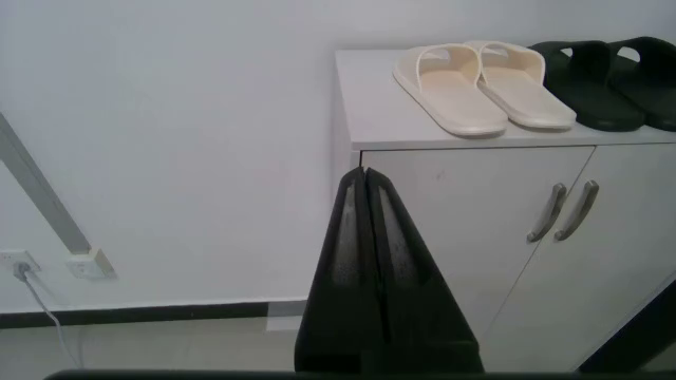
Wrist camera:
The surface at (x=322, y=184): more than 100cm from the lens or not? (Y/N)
N
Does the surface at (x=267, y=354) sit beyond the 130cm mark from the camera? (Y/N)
N
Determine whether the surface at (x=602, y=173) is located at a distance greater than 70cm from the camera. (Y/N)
N
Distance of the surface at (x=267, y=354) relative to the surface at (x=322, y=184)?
48.9cm
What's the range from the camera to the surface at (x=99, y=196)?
64.9cm
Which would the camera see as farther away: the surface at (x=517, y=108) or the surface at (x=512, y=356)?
the surface at (x=512, y=356)
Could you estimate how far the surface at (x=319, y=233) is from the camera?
74.1cm
